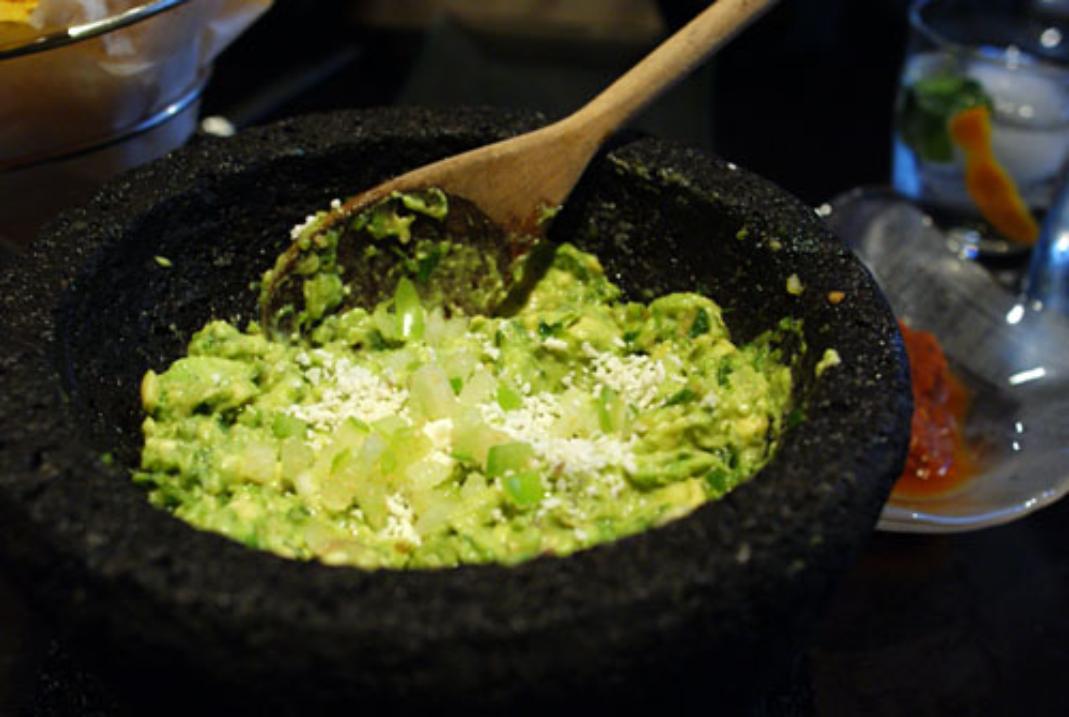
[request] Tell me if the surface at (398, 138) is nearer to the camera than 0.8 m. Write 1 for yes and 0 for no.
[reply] 1
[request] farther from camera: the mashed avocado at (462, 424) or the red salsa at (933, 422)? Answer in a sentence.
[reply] The red salsa sits farther back.
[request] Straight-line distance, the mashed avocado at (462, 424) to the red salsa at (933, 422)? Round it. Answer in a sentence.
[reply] It's about 0.15 m.
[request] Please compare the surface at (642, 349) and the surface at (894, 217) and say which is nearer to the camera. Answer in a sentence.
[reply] The surface at (642, 349) is nearer.
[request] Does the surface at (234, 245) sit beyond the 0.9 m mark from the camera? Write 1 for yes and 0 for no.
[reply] 0
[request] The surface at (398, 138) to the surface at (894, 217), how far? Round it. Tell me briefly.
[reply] Somewhere around 0.19 m.
